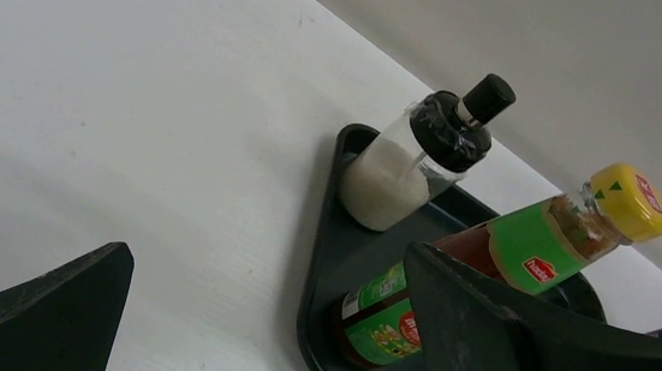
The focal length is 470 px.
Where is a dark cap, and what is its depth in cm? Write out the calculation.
Location: (485, 101)
Opposite edges: (477, 85), (500, 111)
Size in pixels = √((500 - 477)² + (111 - 85)²) = 35 px
Real size ≈ 2.2 cm
Distance = focal length · real size / size in pixels = 470 · 2.2 / 35 = 29.5 cm
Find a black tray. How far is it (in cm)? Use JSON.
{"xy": [352, 253], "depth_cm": 35.9}
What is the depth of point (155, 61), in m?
0.352
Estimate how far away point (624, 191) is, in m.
0.184
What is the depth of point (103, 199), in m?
0.273
